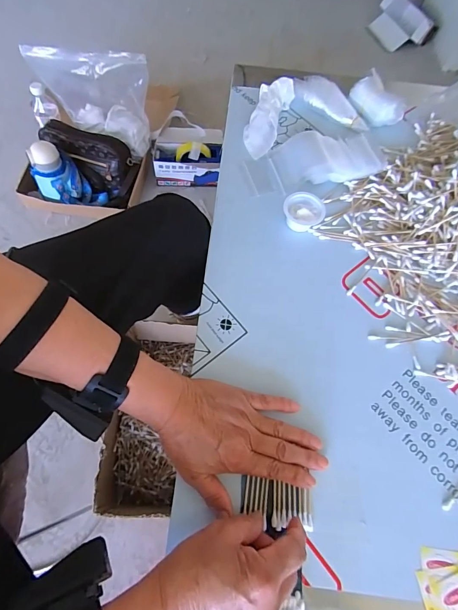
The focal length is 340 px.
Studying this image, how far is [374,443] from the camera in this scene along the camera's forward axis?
0.377 meters

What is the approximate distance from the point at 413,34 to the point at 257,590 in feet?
5.921

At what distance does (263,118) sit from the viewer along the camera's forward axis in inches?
20.22

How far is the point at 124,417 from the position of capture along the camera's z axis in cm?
71.0

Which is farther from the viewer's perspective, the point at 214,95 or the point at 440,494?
the point at 214,95

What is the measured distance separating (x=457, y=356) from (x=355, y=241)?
0.596 feet

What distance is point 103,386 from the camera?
0.961ft

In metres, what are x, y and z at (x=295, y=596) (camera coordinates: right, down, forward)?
(0.057, 0.255, 0.320)

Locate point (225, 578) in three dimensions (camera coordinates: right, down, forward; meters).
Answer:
(-0.003, 0.196, 0.259)

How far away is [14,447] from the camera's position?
36.5 cm

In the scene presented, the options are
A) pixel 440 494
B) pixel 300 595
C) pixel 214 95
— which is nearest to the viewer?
pixel 300 595

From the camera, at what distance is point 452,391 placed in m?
0.400

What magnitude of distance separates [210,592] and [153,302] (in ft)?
1.003

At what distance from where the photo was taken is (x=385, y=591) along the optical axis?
32.9 cm

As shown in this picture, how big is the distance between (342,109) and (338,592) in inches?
24.33

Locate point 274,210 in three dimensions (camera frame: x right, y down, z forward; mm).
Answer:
(63, -136, 482)

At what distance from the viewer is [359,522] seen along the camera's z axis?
0.347 meters

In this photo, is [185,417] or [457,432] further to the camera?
[457,432]

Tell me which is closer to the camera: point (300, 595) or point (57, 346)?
point (57, 346)

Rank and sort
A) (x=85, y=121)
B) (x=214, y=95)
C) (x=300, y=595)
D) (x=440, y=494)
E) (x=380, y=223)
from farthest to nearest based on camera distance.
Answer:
(x=214, y=95) > (x=85, y=121) > (x=380, y=223) > (x=440, y=494) > (x=300, y=595)

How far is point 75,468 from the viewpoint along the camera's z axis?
0.750m

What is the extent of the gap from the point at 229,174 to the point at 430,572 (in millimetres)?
505
